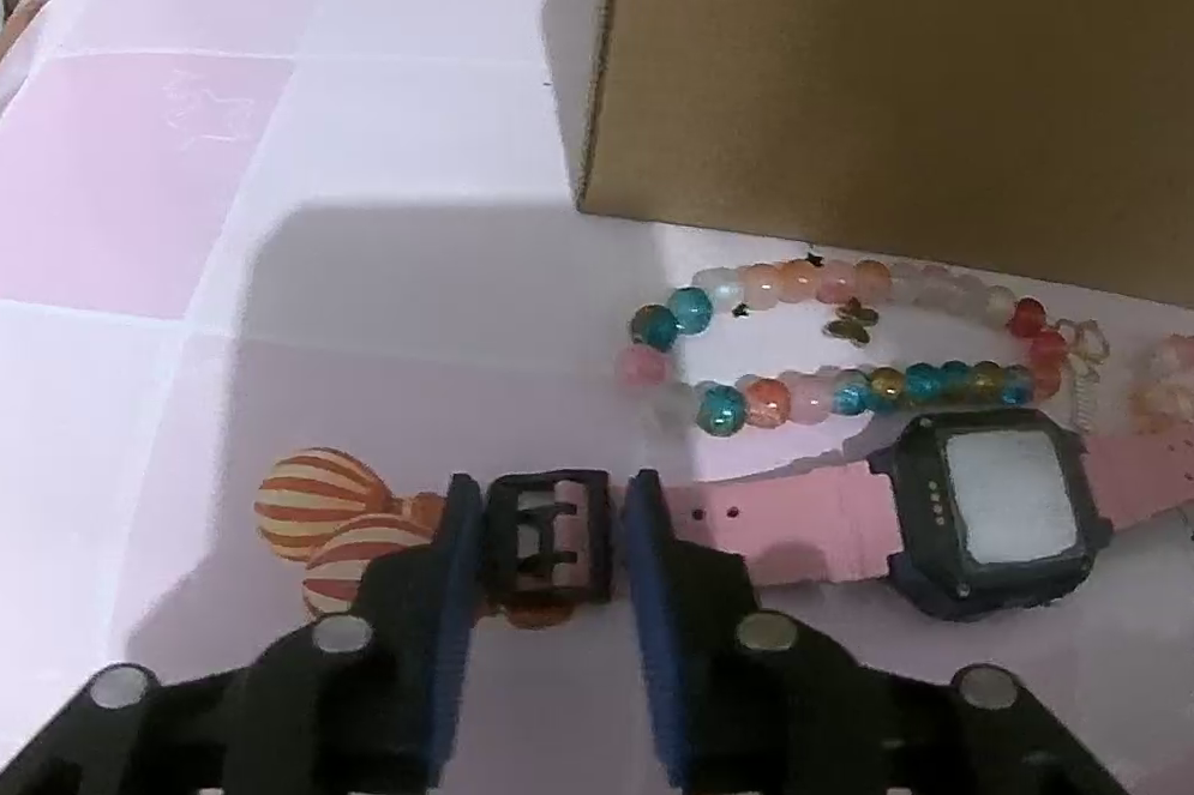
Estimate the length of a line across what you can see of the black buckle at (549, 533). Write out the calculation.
Physical size ≈ 2.3 cm
Edge pixels: (549, 471), (549, 607)
Size in pixels = 607 - 471 = 136 px
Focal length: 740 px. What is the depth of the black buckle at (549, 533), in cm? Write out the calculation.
Depth = focal length · physical size / size in pixels = 740 · 2.3 / 136 = 12.5 cm
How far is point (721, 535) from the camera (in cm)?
12.3
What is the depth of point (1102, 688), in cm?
11.3
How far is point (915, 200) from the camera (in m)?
0.152
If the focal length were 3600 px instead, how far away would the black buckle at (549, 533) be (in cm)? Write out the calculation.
Depth = focal length · physical size / size in pixels = 3600 · 2.3 / 136 = 60.9 cm
